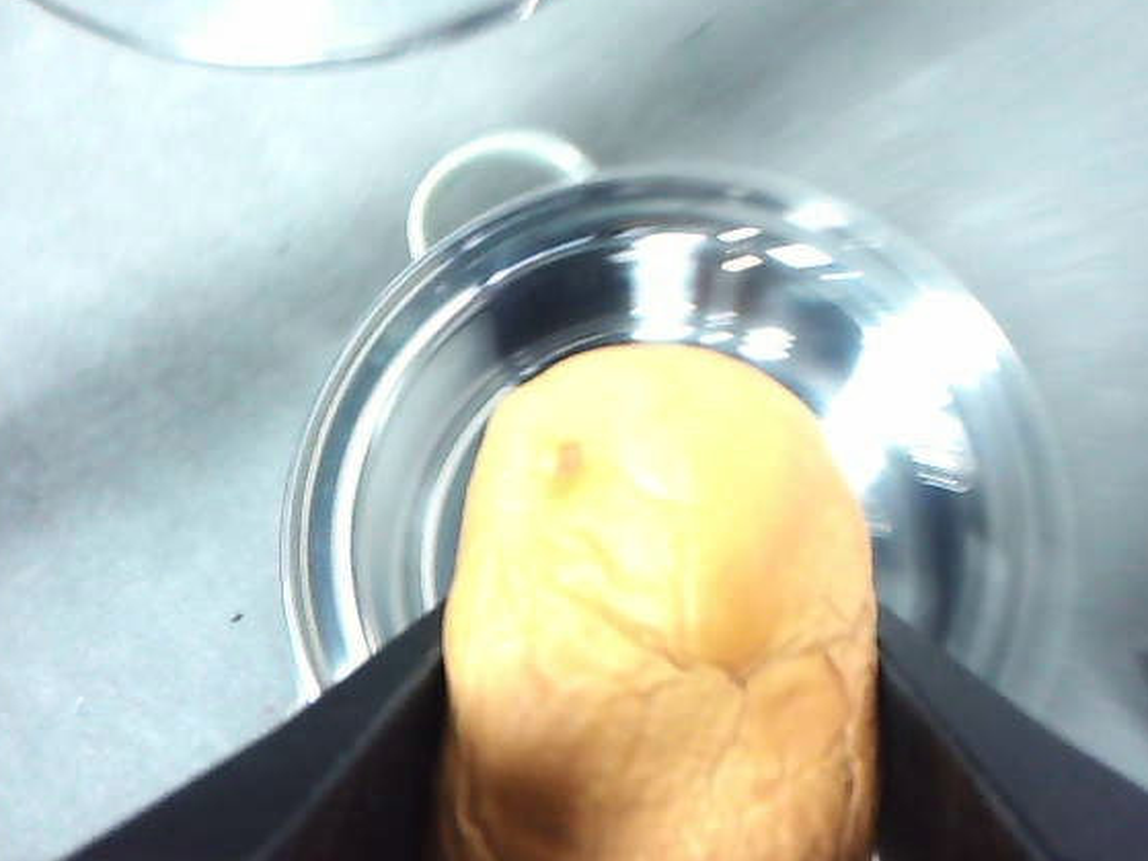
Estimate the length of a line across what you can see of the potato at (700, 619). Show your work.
True size ≈ 4.7 cm
Endpoints: (446, 619), (873, 619)
Size in pixels = 873 - 446 = 427 px
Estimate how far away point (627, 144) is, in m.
0.47
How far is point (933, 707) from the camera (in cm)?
9.0
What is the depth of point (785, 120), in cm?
47.6
